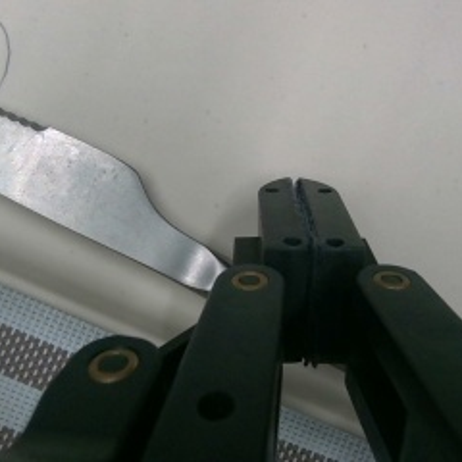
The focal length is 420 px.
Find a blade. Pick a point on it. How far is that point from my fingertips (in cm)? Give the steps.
Where the fingertips would meet: pixel (284, 213), depth ≈ 10.8 cm
Blade: pixel (60, 178), depth ≈ 10.5 cm
Ahead = object depth − fingertip depth = 10.5 − 10.8 = -0.3 cm
Right of the fingertips ≈ -5.7 cm
Down from the fingertips ≈ -0.9 cm
Total distance = √(ahead² + right² + down²) = √((-0.3)² + (-5.7)² + (-0.9)²) = 5.8 cm
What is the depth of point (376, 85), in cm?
11.5
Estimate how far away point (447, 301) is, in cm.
11.3
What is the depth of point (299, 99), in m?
0.11
